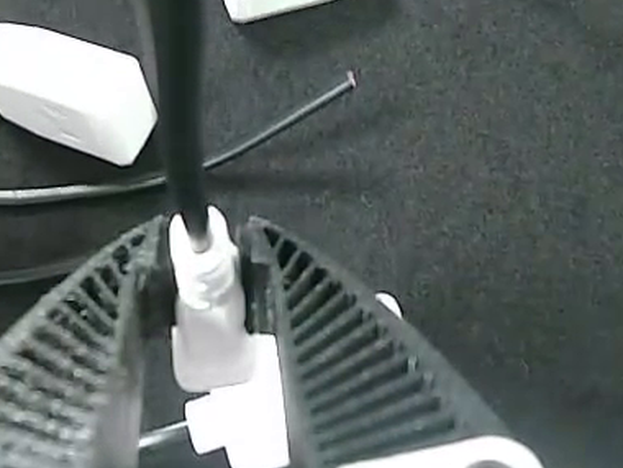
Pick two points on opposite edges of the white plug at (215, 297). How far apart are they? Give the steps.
Actual span ≈ 1.1 cm
Endpoints: (176, 299), (243, 297)
Span in pixels = √((243 - 176)² + (299 - 297)²) = 67 px
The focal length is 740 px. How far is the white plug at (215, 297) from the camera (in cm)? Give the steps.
Distance from the camera = focal length × actual span / span in pixels = 740 × 1.1 / 67 = 12.1 cm
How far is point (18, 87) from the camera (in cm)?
20.7
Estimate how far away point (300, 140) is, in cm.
22.0
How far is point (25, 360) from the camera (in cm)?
9.4
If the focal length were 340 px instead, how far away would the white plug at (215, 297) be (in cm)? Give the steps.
Distance from the camera = focal length × actual span / span in pixels = 340 × 1.1 / 67 = 5.6 cm
